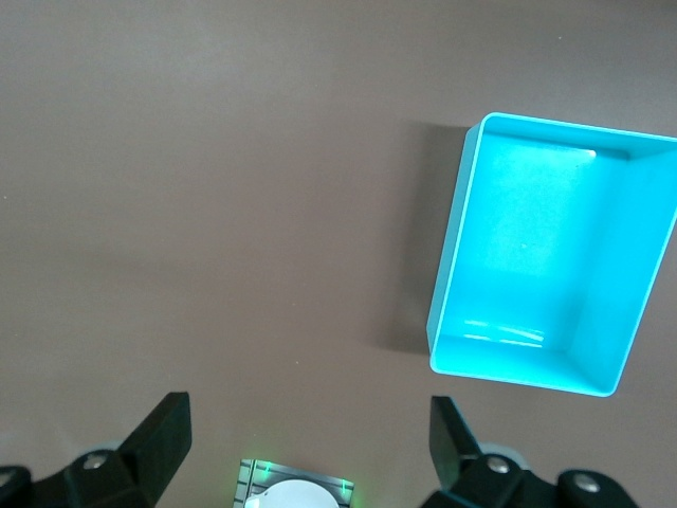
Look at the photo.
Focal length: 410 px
**Question:** Along the viewing direction, how far away is the bin seen at 550,266?
[a] 83.3 cm
[b] 57.6 cm
[c] 120.5 cm
**Answer:** [b]

**Question:** Along the viewing direction, how far away is the spot at 280,262?
[a] 21.8 cm
[b] 99.2 cm
[c] 59.9 cm
[d] 36.2 cm
**Answer:** [c]

**Question:** Along the viewing direction, how far away is the spot at 307,301?
[a] 122.3 cm
[b] 244.5 cm
[c] 61.1 cm
**Answer:** [c]

**Question:** Along the viewing direction, how far away is the spot at 325,270?
[a] 59.8 cm
[b] 30.7 cm
**Answer:** [a]

**Question:** Along the viewing direction, how far away is the spot at 344,360?
[a] 33.5 cm
[b] 63.3 cm
[c] 17.7 cm
**Answer:** [b]

**Question:** Along the viewing direction, how far away is the spot at 35,212?
[a] 34.6 cm
[b] 20.0 cm
[c] 60.0 cm
[d] 11.5 cm
**Answer:** [c]

**Question:** does the camera sit more than 160 cm from the spot at 381,396
[a] Yes
[b] No
**Answer:** [b]

**Question:** How far does the spot at 158,310 lie from the point of view of this shot?
[a] 37.2 cm
[b] 62.8 cm
[c] 106.3 cm
**Answer:** [b]

